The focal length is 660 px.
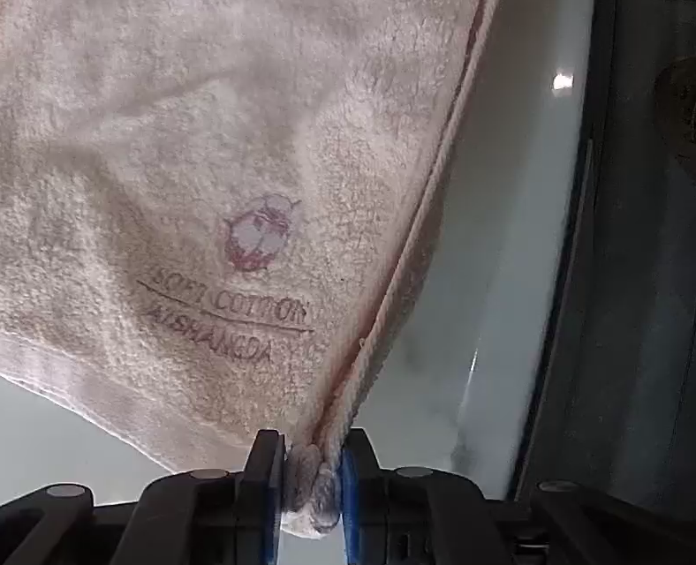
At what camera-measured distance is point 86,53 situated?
27.9cm

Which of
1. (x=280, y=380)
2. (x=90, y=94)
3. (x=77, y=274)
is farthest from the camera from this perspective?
(x=90, y=94)

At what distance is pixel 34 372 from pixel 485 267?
0.579 feet

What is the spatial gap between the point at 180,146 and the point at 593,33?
0.162m

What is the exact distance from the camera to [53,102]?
277mm

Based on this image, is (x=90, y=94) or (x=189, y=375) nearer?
(x=189, y=375)

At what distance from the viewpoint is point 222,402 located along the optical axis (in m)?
0.208

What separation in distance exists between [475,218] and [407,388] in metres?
0.060

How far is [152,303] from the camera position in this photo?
22.6cm

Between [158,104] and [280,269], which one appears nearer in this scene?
[280,269]

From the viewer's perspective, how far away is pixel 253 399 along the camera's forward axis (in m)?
0.204

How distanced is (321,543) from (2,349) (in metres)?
0.156

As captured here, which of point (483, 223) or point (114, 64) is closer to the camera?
point (483, 223)

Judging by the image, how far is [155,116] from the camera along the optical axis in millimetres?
255

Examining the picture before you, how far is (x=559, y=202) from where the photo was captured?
20.9 cm

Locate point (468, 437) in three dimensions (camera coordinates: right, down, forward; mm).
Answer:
(38, 49, 203)

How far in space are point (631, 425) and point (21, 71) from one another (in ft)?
1.791

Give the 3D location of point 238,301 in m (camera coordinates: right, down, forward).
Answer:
(-0.036, 0.006, 0.217)

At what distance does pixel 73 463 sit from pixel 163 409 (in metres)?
0.062

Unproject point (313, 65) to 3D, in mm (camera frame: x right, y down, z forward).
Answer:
(-12, -78, 230)

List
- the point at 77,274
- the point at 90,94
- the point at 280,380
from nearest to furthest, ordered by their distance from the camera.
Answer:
1. the point at 280,380
2. the point at 77,274
3. the point at 90,94

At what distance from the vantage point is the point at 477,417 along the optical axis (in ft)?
0.666

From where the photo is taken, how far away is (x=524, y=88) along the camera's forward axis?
0.222 meters
